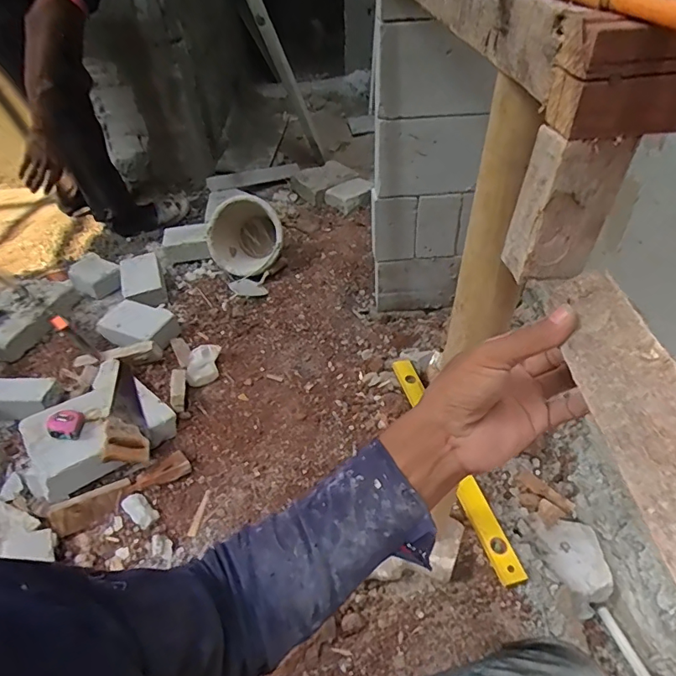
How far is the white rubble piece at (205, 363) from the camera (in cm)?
132.0
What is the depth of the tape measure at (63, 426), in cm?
103.8
